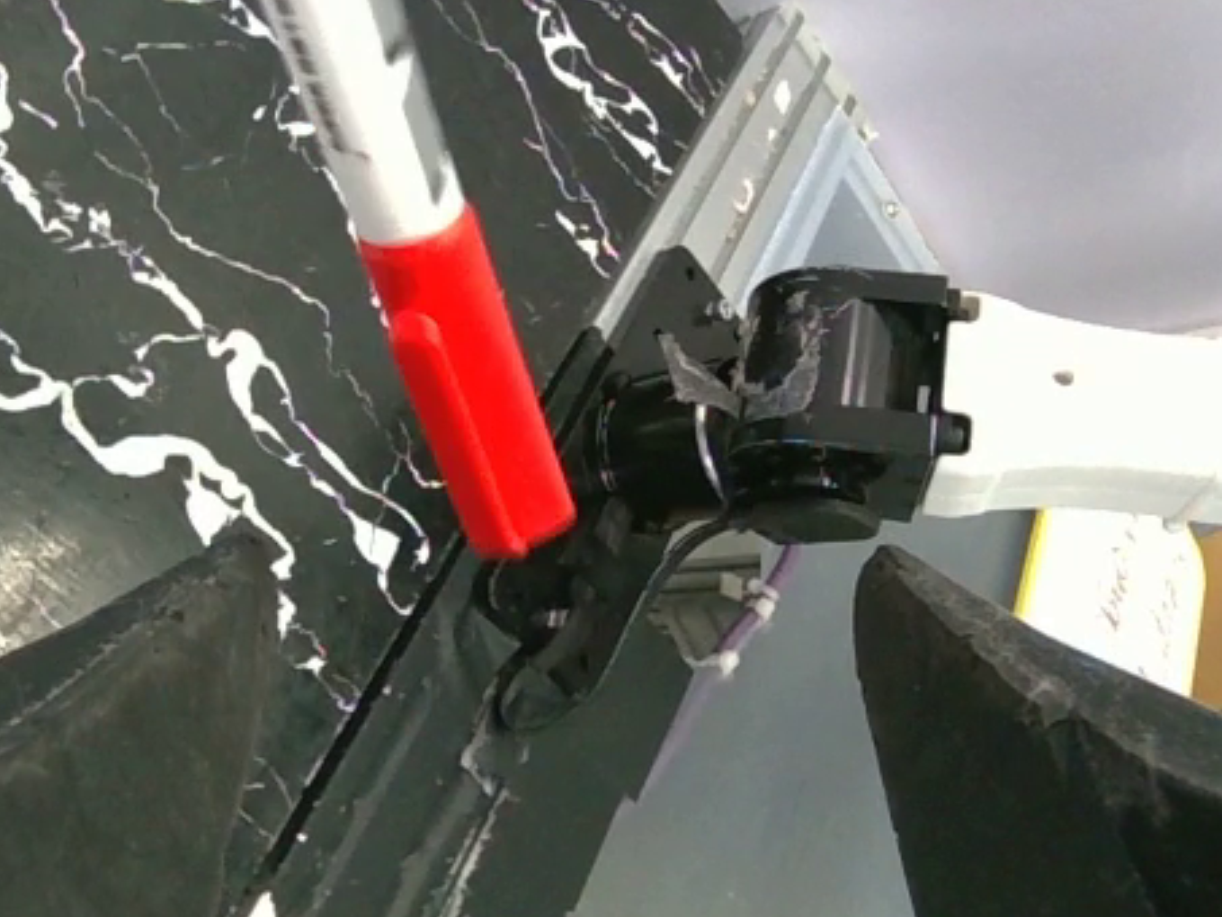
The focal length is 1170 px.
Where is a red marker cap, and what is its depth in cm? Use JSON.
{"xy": [459, 360], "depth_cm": 11.2}
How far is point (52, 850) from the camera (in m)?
0.086
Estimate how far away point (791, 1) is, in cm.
62.4
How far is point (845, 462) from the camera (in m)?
0.374
